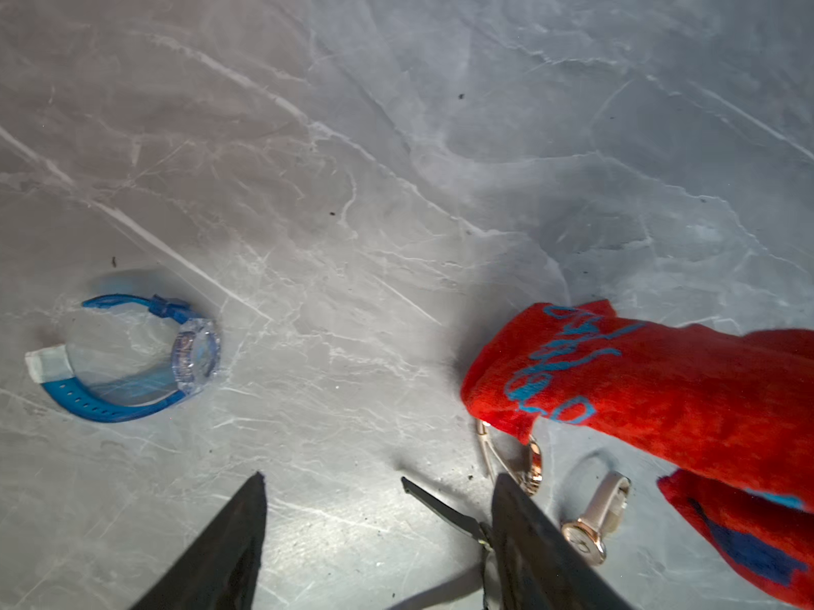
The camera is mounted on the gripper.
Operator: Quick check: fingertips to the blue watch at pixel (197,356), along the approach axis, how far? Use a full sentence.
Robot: In the gripper's forward direction, the gap from the tips to the blue watch at pixel (197,356) measures 4.3 in.
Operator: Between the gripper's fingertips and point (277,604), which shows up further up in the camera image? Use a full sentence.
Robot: In the camera image, the gripper's fingertips appear further up.
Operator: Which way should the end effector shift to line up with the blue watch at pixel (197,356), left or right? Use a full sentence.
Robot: Relative to the gripper, the blue watch at pixel (197,356) is on the left.
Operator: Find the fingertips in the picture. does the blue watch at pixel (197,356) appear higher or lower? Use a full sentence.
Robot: In the picture, the blue watch at pixel (197,356) appears higher than the fingertips.
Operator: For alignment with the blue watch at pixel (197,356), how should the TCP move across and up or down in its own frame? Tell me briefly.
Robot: It's 4.5 in to the left and 1.4 in down.
